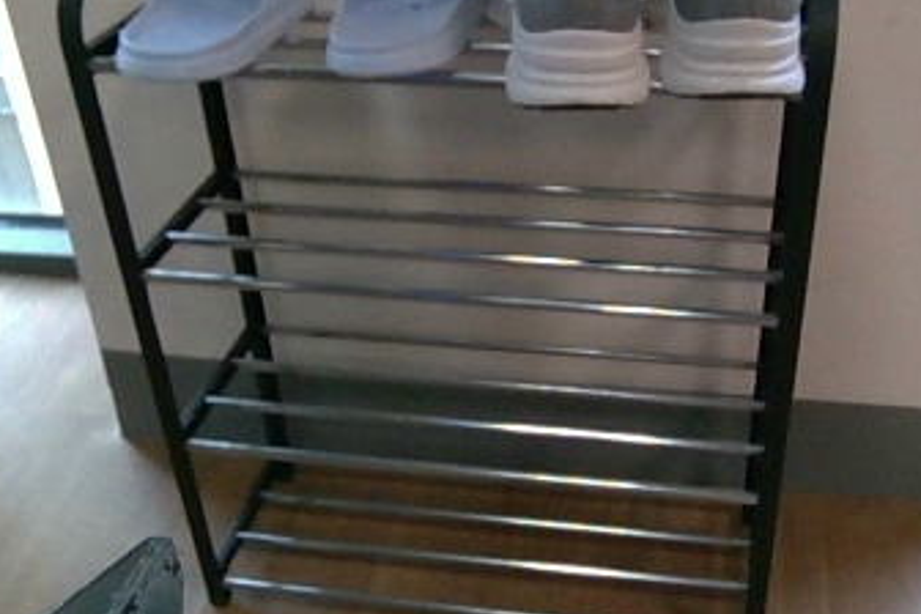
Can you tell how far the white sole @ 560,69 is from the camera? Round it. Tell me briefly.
Depth: 62 centimeters.

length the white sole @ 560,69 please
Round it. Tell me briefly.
8 centimeters, roughly.

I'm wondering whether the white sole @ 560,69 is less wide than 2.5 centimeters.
No.

